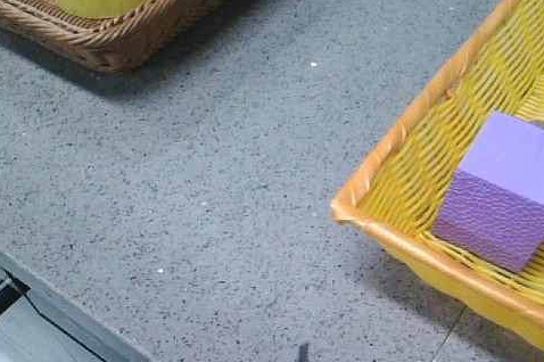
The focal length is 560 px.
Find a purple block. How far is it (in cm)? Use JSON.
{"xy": [516, 177], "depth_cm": 31.1}
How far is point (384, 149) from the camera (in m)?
0.330
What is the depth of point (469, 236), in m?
0.344
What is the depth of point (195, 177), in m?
0.421
